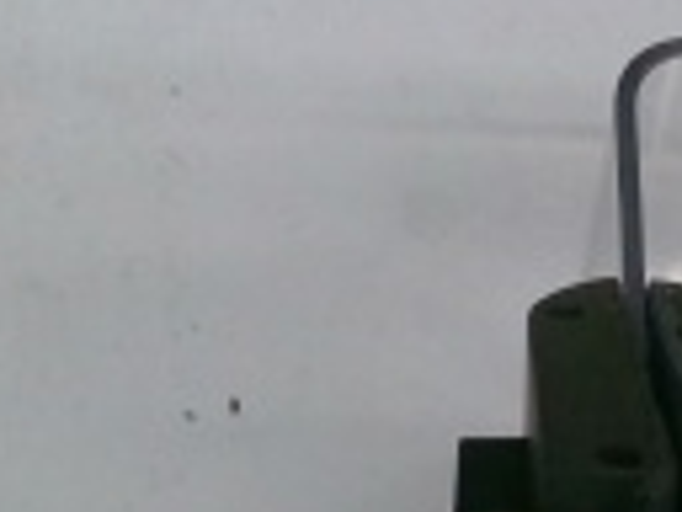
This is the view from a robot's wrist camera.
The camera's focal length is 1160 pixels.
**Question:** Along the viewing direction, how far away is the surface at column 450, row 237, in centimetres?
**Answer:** Approx. 22.1 cm

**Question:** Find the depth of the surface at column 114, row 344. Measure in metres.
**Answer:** Approx. 0.218 m

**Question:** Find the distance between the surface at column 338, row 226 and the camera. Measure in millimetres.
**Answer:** Approx. 224 mm

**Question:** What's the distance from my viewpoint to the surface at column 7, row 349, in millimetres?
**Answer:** Approx. 219 mm

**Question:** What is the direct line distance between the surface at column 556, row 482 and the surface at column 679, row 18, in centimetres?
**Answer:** Approx. 17.6 cm

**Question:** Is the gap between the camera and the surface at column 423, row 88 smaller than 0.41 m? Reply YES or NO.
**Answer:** YES

